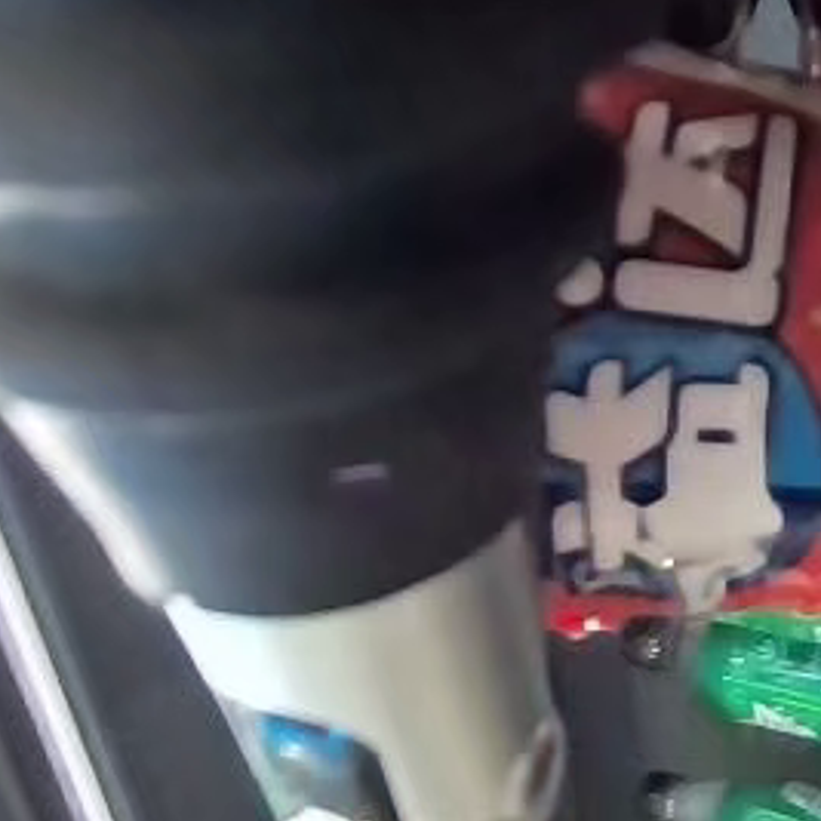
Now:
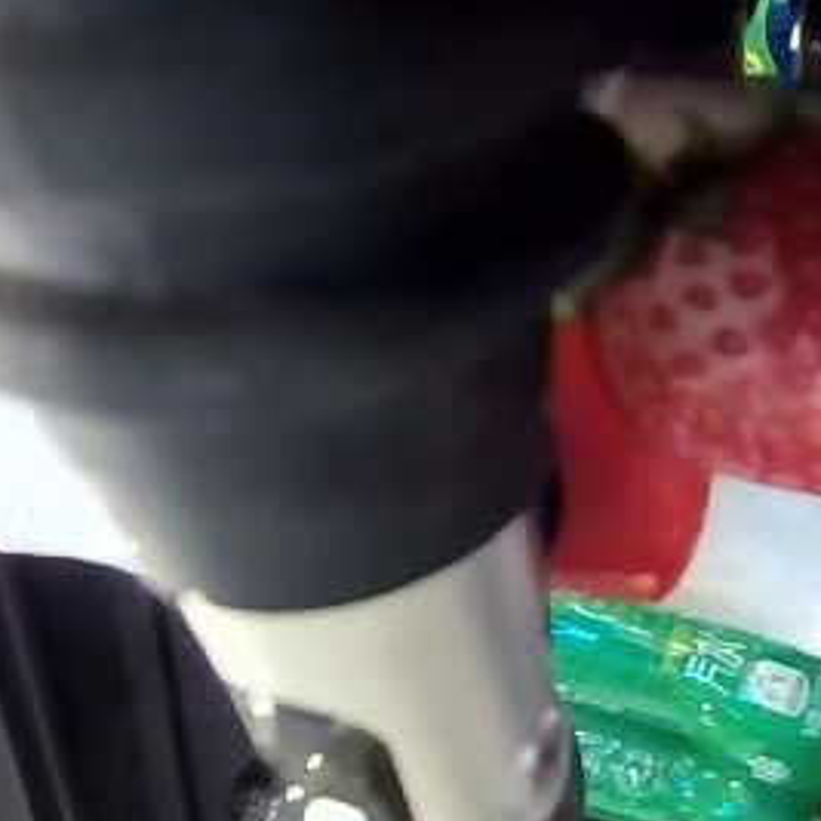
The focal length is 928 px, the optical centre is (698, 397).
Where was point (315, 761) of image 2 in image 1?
on the gripper
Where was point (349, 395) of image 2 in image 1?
on the gripper
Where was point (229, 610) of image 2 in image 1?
on the gripper
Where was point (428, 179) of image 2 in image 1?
on the gripper
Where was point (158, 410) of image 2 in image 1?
on the gripper
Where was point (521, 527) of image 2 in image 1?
on the gripper
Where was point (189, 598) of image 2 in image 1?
on the gripper
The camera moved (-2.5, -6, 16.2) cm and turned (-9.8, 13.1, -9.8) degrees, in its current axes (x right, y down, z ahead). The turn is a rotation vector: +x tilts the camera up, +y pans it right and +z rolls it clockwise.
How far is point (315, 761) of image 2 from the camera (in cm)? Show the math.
Match in image 1: it moves with the camera, so can't triangulate
Depth ~ 7.8 cm
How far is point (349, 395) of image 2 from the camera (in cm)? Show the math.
Match in image 1: it moves with the camera, so can't triangulate
Depth ~ 5.7 cm
